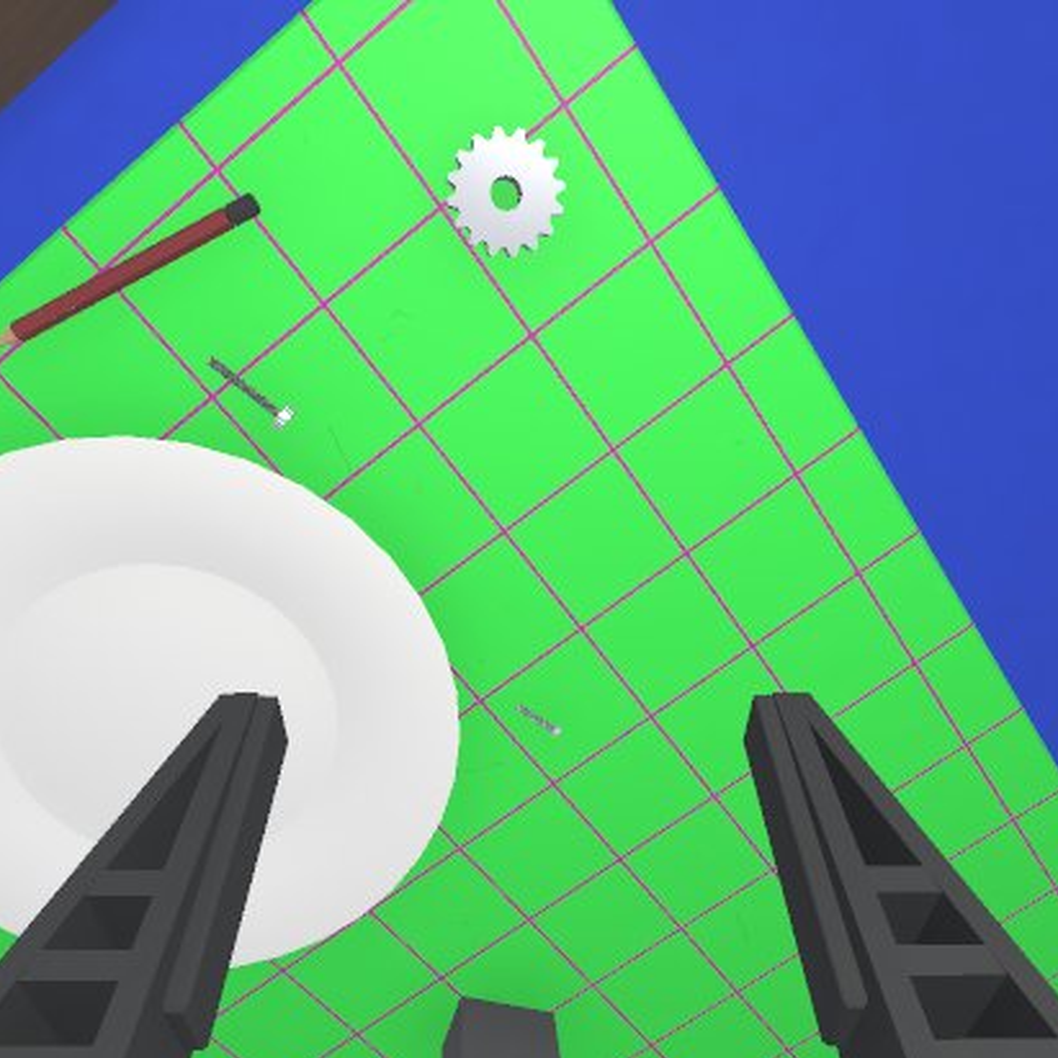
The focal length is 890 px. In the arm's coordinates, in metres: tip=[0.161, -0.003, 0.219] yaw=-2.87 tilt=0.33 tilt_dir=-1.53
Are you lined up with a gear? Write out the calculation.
Gear: pixel (521, 176)
Where the gripper would land: (464, 404)
Offset right in the image ≈ 0.020 m
Offset up in the image ≈ 0.075 m
Image right, in the arm's axes = (cos(yaw), sin(yaw)) = (cos(-2.87), sin(-2.87)) = (-0.963, -0.268)
Image up, in the arm's axes = (-sin(yaw), cos(yaw)) = (0.268, -0.963)
Move = offset right * image right + offset up * image up = 0.020 * (-0.963, -0.268) + 0.075 * (0.268, -0.963) = (0.001, -0.078) m
New position = tip + move = (0.161, -0.003) + (0.001, -0.078) = (0.162, -0.081) m
Length of the move = sqrt(0.001^2 + (-0.078)^2) = 0.078 m
Lined up (within 0.02 m)? 0.078 >= 0.02, so no
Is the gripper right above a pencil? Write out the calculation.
Pencil: pixel (129, 271)
Where the gripper would land: (464, 404)
Offset right in the image ≈ -0.112 m
Offset up in the image ≈ 0.047 m
Image right, in the arm's axes = (cos(yaw), sin(yaw)) = (cos(-2.87), sin(-2.87)) = (-0.963, -0.268)
Image up, in the arm's axes = (-sin(yaw), cos(yaw)) = (0.268, -0.963)
Move = offset right * image right + offset up * image up = -0.112 * (-0.963, -0.268) + 0.047 * (0.268, -0.963) = (0.120, -0.015) m
New position = tip + move = (0.161, -0.003) + (0.120, -0.015) = (0.281, -0.018) m
Length of the move = sqrt(0.120^2 + (-0.015)^2) = 0.121 m
Lined up (within 0.02 m)? 0.121 >= 0.02, so no
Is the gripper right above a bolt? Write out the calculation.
Bolt: pixel (253, 395)
Where the gripper would land: (464, 404)
Offset right in the image ≈ -0.075 m
Offset up in the image ≈ 0.005 m
Image right, in the arm's axes = (cos(yaw), sin(yaw)) = (cos(-2.87), sin(-2.87)) = (-0.963, -0.268)
Image up, in the arm's axes = (-sin(yaw), cos(yaw)) = (0.268, -0.963)
Move = offset right * image right + offset up * image up = -0.075 * (-0.963, -0.268) + 0.005 * (0.268, -0.963) = (0.074, 0.015) m
New position = tip + move = (0.161, -0.003) + (0.074, 0.015) = (0.235, 0.012) m
Length of the move = sqrt(0.074^2 + 0.015^2) = 0.076 m
Lined up (within 0.02 m)? 0.076 >= 0.02, so no
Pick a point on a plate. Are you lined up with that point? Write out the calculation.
Plate: pixel (114, 649)
Where the gripper would land: (464, 404)
Offset right in the image ≈ -0.140 m
Offset up in the image ≈ -0.092 m
Image right, in the arm's axes = (cos(yaw), sin(yaw)) = (cos(-2.87), sin(-2.87)) = (-0.963, -0.268)
Image up, in the arm's axes = (-sin(yaw), cos(yaw)) = (0.268, -0.963)
Move = offset right * image right + offset up * image up = -0.140 * (-0.963, -0.268) + (-0.092) * (0.268, -0.963) = (0.110, 0.126) m
New position = tip + move = (0.161, -0.003) + (0.110, 0.126) = (0.271, 0.123) m
Length of the move = sqrt(0.110^2 + 0.126^2) = 0.167 m
Lined up (within 0.02 m)? 0.167 >= 0.02, so no
